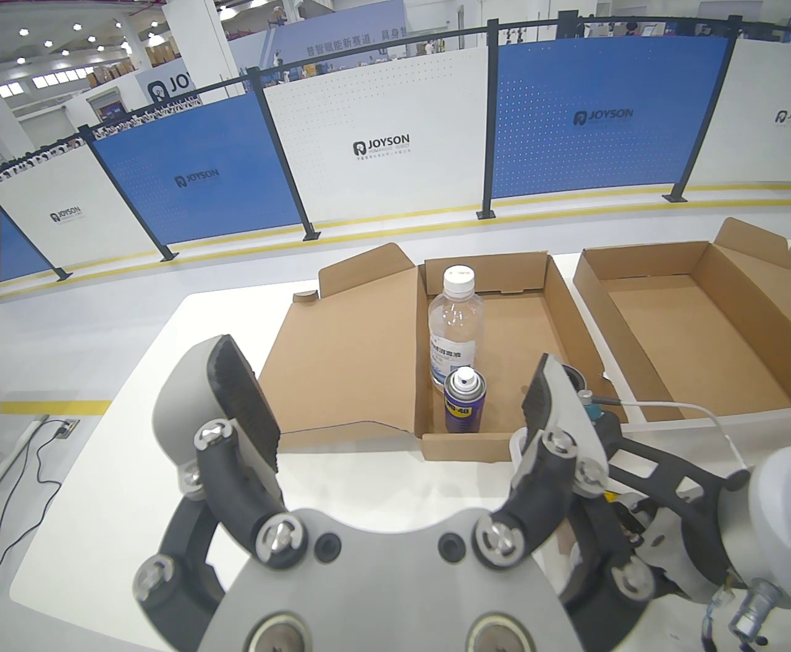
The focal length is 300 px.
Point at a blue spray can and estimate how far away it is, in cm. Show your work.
Location: (465, 397)
Edges: (444, 400), (484, 400)
Apparent size = 484 - 444 = 40 px
True size ~ 4.1 cm
Distance from the camera = focal length * true size / apparent size = 300 * 4.1 / 40 = 30.8 cm
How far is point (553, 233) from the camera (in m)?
2.014
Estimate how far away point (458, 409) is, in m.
0.311
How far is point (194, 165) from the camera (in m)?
2.198
